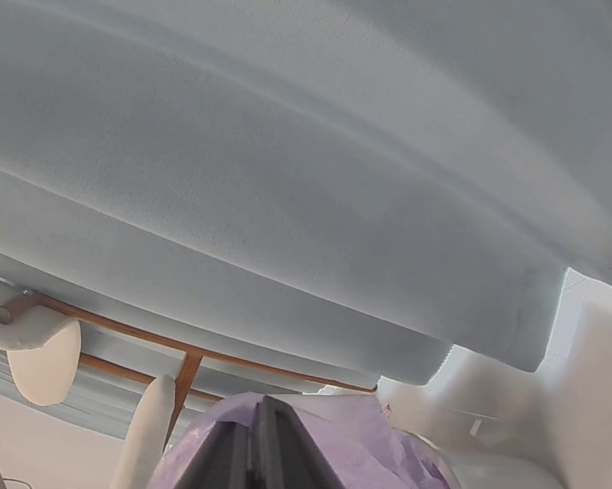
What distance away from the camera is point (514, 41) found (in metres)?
0.141

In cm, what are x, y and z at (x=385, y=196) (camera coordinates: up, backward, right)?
(4.0, -29.0, 6.8)

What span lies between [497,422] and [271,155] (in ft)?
1.570

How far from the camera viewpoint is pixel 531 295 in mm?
373

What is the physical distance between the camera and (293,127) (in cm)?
26.1

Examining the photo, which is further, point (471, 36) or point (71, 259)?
point (71, 259)

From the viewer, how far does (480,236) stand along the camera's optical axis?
32.6cm

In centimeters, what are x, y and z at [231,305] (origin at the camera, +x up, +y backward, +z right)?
(-7.8, -43.2, -9.4)

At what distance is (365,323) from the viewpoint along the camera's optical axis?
491 mm

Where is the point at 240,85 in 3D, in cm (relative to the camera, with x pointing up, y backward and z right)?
(12.0, -24.3, -4.7)

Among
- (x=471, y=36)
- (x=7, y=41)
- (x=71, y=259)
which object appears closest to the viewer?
(x=471, y=36)

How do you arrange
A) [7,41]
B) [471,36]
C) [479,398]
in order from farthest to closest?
[479,398] > [7,41] > [471,36]

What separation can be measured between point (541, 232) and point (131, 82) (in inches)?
16.20

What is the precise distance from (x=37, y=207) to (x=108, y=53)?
22.8cm

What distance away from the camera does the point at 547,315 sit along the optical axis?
0.392m

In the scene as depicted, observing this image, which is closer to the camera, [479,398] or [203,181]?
[203,181]

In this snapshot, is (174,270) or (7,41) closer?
(7,41)

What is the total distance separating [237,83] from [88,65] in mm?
115

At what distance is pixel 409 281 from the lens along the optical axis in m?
0.307

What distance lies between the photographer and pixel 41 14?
187mm

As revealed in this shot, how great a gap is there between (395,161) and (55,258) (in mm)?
390

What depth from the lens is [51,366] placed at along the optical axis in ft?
2.057

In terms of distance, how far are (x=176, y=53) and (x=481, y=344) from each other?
40.5 cm
